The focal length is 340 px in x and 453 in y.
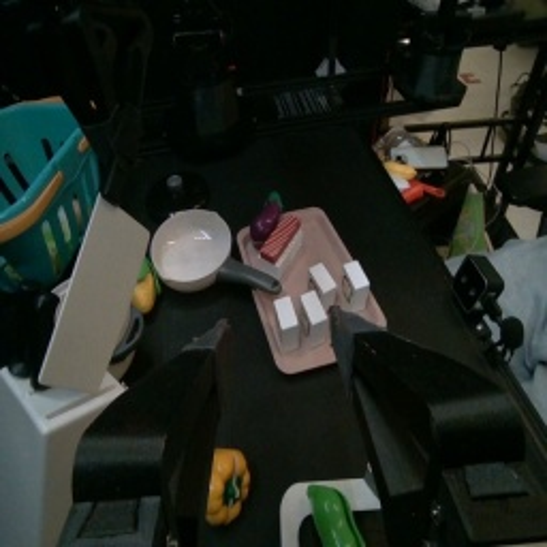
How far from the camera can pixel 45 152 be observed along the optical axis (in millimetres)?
603

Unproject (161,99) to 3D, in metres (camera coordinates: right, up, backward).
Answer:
(-0.288, 0.338, -0.849)

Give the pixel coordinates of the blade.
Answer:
(86, 300)

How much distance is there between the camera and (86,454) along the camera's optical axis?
70 mm

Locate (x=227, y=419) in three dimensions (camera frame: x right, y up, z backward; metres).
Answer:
(-0.052, -0.120, -0.373)

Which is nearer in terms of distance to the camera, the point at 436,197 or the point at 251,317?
the point at 251,317

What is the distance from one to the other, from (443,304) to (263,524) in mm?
317

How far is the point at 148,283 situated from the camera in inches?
18.09

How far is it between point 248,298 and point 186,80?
1.266ft

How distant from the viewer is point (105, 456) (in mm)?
70

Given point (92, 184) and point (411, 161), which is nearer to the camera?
point (92, 184)

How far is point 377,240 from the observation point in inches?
21.11

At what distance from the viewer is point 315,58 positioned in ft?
2.892

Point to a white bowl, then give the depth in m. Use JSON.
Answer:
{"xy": [193, 248], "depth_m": 0.523}

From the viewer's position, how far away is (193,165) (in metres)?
0.678

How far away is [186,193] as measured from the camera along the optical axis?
604mm

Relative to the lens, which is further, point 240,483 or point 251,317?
point 251,317

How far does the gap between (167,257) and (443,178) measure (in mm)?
761

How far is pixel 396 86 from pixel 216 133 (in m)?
0.463
